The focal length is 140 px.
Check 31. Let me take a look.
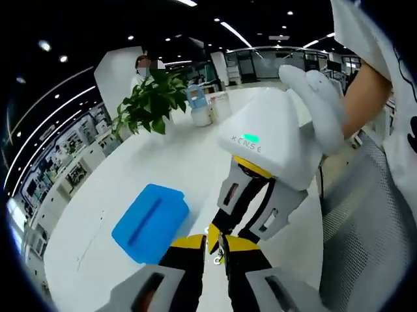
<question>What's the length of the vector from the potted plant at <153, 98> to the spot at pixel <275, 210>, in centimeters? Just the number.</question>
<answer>53.0</answer>
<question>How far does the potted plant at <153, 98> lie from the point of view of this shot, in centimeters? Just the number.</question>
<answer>43.8</answer>
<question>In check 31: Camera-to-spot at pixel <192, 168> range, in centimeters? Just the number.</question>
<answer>40.7</answer>
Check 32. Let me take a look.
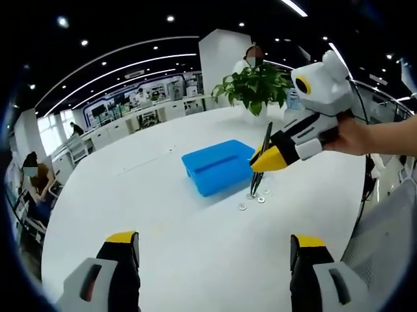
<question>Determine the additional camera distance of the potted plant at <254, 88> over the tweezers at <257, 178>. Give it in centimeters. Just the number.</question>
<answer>28.2</answer>
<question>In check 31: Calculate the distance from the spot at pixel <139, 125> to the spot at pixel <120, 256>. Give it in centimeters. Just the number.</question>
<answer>47.6</answer>
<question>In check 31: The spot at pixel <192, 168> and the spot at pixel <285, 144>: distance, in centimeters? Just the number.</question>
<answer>36.4</answer>
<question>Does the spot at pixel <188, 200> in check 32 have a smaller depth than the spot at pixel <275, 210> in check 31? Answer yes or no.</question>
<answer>No.</answer>
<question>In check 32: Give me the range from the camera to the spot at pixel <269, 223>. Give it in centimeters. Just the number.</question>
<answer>21.9</answer>
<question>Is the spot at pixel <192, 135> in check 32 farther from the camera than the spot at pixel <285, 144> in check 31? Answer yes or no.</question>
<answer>Yes.</answer>
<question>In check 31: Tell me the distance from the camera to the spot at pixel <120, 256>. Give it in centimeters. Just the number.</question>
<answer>21.5</answer>
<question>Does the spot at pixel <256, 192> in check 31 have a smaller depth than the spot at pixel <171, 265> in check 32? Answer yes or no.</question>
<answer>Yes.</answer>
